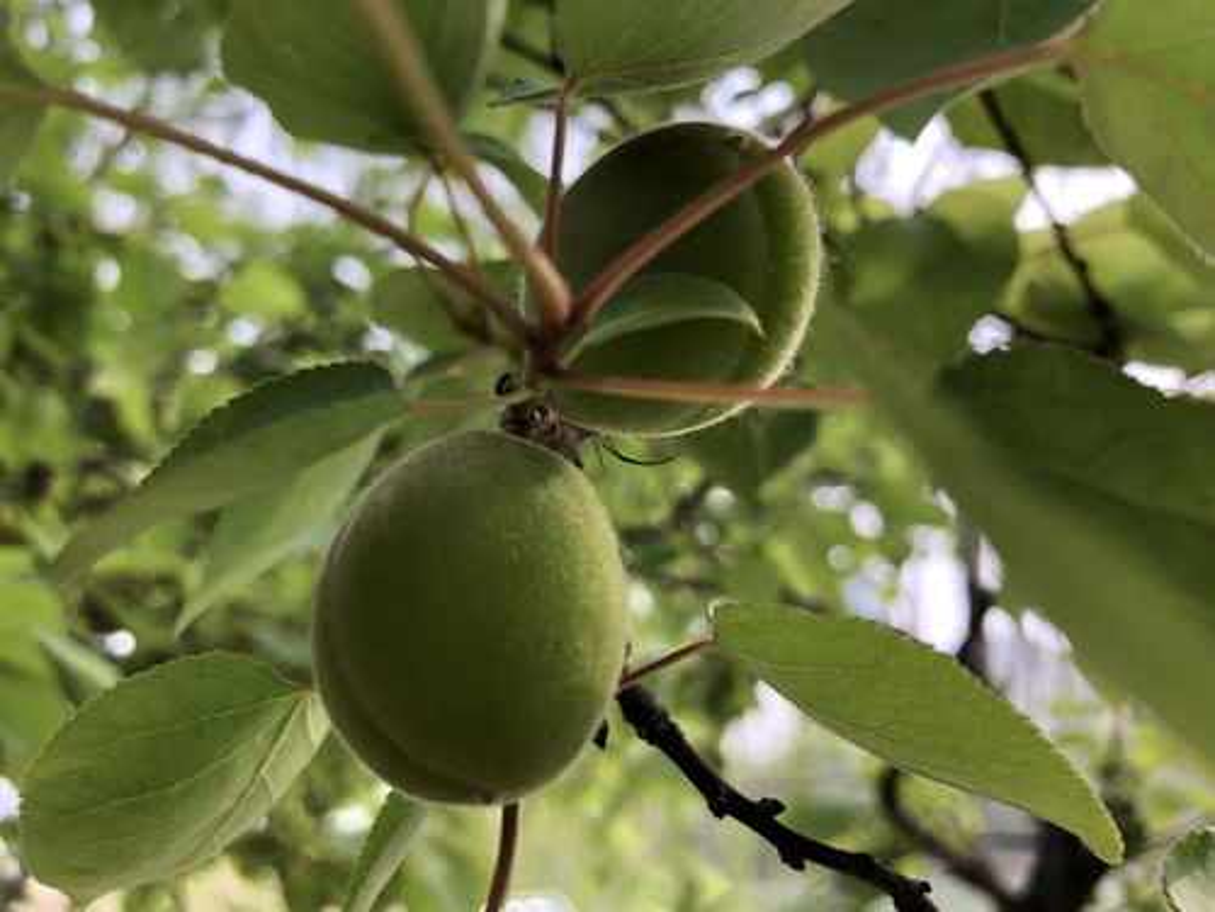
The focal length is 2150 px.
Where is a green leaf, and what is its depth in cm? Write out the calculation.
Location: (912, 713)
Opposite edges: (718, 606), (1121, 840)
Apparent size = √((1121 - 718)² + (840 - 606)²) = 466 px
Real size ≈ 5.0 cm
Distance = focal length · real size / apparent size = 2150 · 5.0 / 466 = 23.1 cm
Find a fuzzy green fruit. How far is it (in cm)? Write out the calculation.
Location: (470, 621)
Opposite edges: (441, 801), (504, 436)
Apparent size = √((504 - 441)² + (801 - 436)²) = 370 px
Real size ≈ 3.6 cm
Distance = focal length · real size / apparent size = 2150 · 3.6 / 370 = 20.9 cm
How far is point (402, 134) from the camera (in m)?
0.242
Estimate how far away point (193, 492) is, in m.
0.220
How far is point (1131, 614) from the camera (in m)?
0.151
